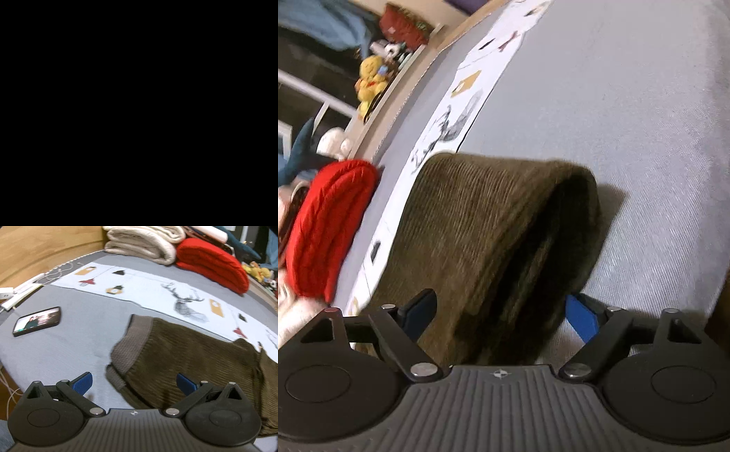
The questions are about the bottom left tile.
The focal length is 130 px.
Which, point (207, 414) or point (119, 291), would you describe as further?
point (119, 291)

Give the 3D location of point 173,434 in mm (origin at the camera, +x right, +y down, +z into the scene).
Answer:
(17, 40, 45)

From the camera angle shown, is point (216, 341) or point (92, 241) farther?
point (92, 241)

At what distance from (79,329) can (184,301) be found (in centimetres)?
36.1

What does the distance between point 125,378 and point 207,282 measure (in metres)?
0.782

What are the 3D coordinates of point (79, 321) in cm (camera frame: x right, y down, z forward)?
(-14.2, -5.2, 30.5)

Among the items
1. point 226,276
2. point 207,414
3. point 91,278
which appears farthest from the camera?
point 226,276

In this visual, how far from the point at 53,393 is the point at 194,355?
0.780 ft

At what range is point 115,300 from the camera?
380mm

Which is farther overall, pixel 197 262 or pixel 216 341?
pixel 197 262

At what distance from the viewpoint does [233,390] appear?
0.073m

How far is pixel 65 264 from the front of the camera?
1.930 feet

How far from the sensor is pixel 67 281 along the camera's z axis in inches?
17.69

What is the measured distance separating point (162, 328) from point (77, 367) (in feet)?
0.577

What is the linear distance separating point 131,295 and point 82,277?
0.264m

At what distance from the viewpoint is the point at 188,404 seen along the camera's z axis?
0.065m

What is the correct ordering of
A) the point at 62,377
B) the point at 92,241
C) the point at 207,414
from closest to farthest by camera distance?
1. the point at 207,414
2. the point at 62,377
3. the point at 92,241

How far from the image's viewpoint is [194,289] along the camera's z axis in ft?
1.730

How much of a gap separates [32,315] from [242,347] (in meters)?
0.620

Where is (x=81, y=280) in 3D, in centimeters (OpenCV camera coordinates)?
(-22.3, -25.8, 45.9)

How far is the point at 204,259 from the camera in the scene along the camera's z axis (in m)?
0.623

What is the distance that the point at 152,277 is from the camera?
538 mm

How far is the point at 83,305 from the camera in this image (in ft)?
1.149
